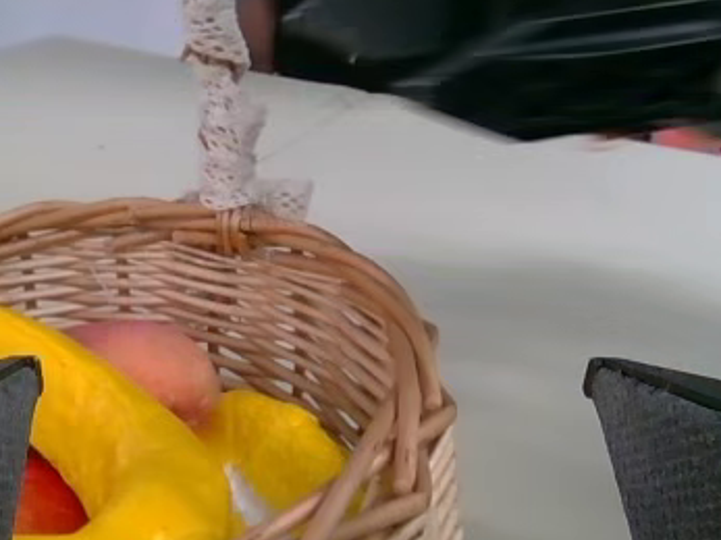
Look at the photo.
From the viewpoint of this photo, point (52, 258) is 29 centimetres away.
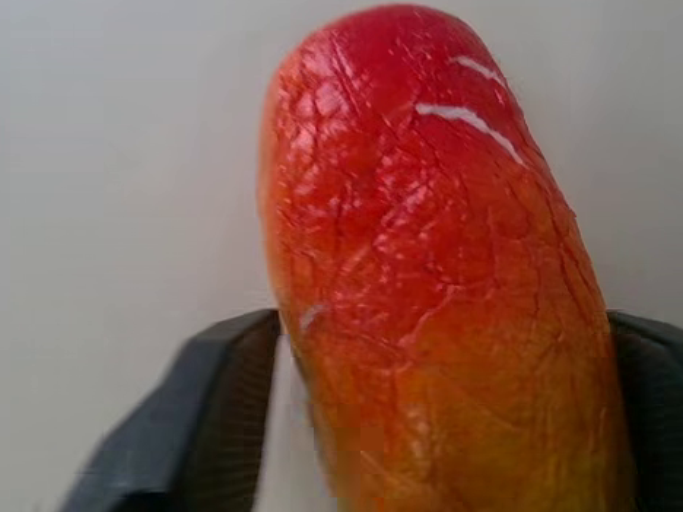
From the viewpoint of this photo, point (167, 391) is 7 centimetres away.
